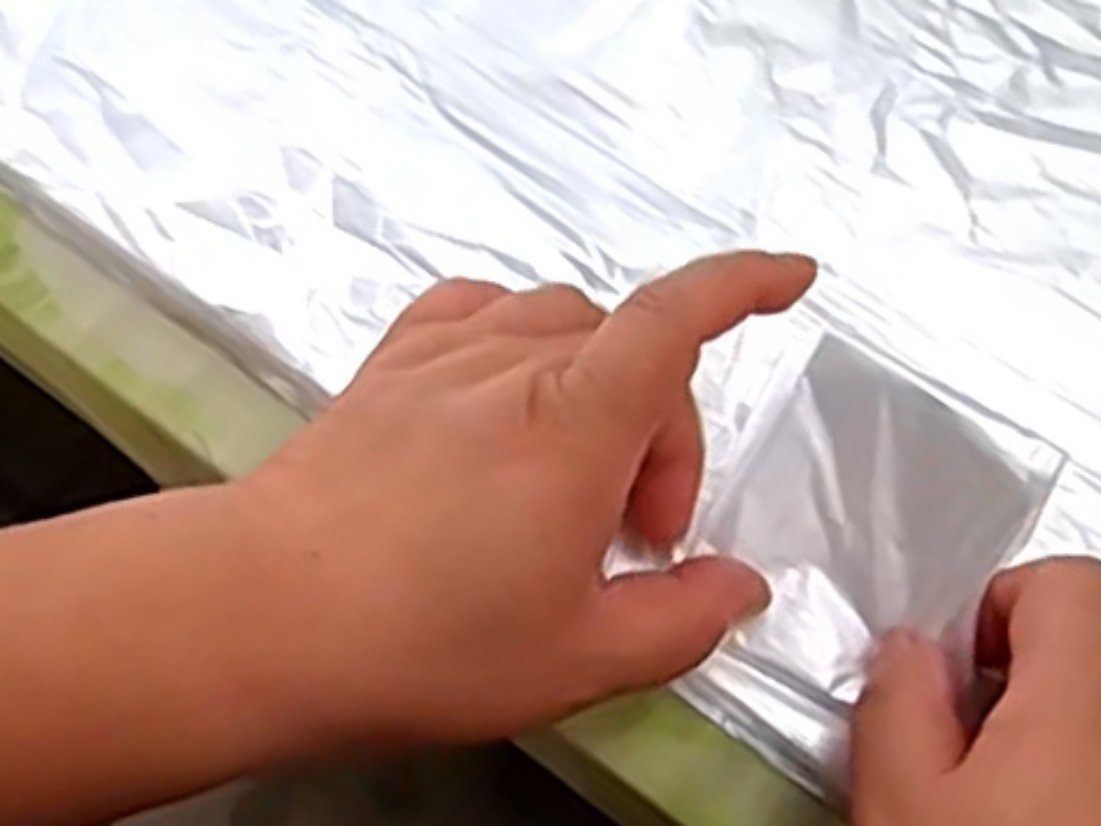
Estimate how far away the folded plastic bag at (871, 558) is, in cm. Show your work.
Opposite edges: (943, 387), (765, 757)
Real size ≈ 10.3 cm
Size in pixels = sqrt((943 - 765)^2 + (757 - 387)^2) = 411 px
Focal length ≈ 1370 px
Depth = focal length * real size / size in pixels = 1370 * 10.3 / 411 = 34.3 cm
